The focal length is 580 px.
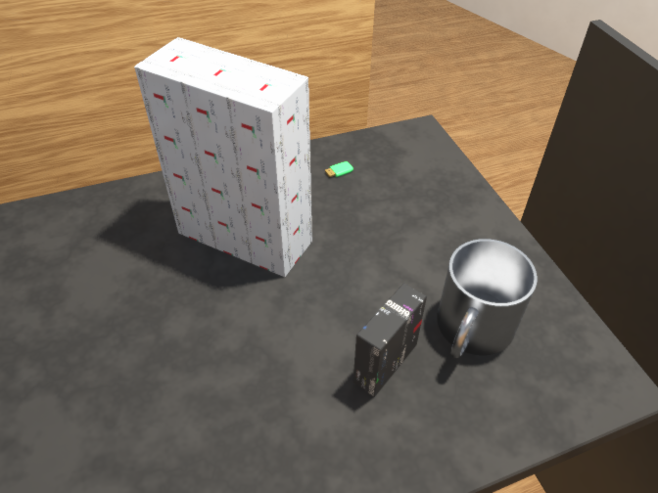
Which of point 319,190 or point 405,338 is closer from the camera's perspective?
point 405,338

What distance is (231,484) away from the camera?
52.0cm

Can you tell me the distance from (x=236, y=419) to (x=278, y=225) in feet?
0.66

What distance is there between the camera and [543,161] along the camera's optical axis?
1104mm

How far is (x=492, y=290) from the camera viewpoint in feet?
2.14

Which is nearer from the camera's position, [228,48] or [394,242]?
[394,242]

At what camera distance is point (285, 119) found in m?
0.54

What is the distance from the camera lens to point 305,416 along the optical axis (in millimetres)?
563

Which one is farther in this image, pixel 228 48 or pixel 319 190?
pixel 228 48

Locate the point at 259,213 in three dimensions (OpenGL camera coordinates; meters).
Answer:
(-0.073, 0.035, -0.621)

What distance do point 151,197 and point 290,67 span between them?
1.408ft

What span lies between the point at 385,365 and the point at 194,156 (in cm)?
28.9

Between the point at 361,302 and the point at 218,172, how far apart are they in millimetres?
212

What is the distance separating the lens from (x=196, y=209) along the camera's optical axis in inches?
26.53

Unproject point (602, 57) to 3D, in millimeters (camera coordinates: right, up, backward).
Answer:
(435, 301, -896)

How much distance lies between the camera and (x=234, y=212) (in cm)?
64.2

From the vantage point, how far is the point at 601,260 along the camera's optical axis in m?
1.02
